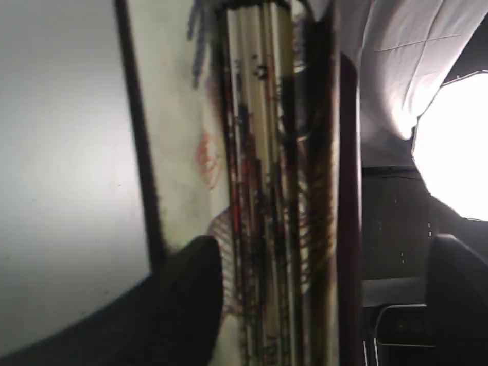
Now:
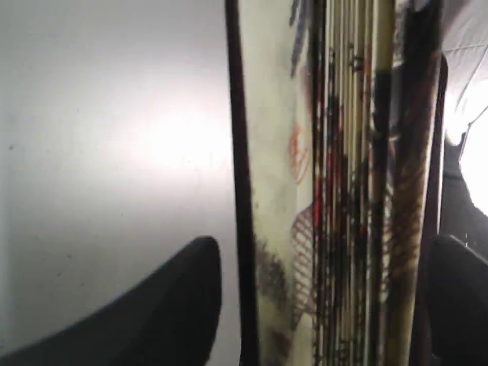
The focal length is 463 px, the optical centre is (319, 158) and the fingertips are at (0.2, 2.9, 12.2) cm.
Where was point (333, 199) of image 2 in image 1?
[250, 201]
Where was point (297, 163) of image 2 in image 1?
[209, 170]
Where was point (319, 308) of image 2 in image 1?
[245, 309]
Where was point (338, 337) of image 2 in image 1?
[266, 334]
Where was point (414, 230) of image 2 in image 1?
[329, 221]
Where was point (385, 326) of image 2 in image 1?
[309, 316]
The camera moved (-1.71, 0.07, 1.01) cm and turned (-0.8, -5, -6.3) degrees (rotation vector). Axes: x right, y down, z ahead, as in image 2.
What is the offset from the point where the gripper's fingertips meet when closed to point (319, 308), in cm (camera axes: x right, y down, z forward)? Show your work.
Same point in image 1: (245, 309)
Lens distortion: small
Without the rotation = (245, 309) rotated by (0.8, 5, 6.3) degrees = (271, 294)
Disparity in x = 271 − 319 = -48 px
Pixels from centre = 271 − 319 = -48 px
Depth = (focal length × move right − pixels from centre × move ahead) / disparity = (463 × (-1.71) − (-48) × 1.01) / (-48) = (-791.73 − (-48.48)) / (-48) = -743.25 / (-48) = 15.5 cm
Right of the camera = (x − centre x) × depth / focal length = (319 − 319) × 15.5 / 463 = 0.0 cm
Down from the camera = (y − centre y) × depth / focal length = (308 − 158) × 15.5 / 463 = 5.0 cm
Offset = (right, down, depth) − fingertips = (0.0, 5.0, 15.5) − (0.2, 2.9, 12.2) = (-0.2, 2.1, 3.3) cm
Between the fingers? no
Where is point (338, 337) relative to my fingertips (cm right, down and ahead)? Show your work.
Same point in image 1: (266, 334)
Lens distortion: small
Without the rotation = (266, 334) rotated by (0.8, 5, 6.3) degrees = (288, 321)
Disparity in x = 288 − 338 = -50 px
Pixels from centre = 288 − 319 = -31 px
Depth = (focal length × move right − pixels from centre × move ahead) / disparity = (463 × (-1.71) − (-31) × 1.01) / (-50) = (-791.73 − (-31.31)) / (-50) = -760.42 / (-50) = 15.2 cm
Right of the camera = (x − centre x) × depth / focal length = (338 − 319) × 15.2 / 463 = 0.6 cm
Down from the camera = (y − centre y) × depth / focal length = (337 − 158) × 15.2 / 463 = 5.9 cm
Offset = (right, down, depth) − fingertips = (0.6, 5.9, 15.2) − (0.2, 2.9, 12.2) = (0.4, 3.0, 3.0) cm
Between the fingers? no
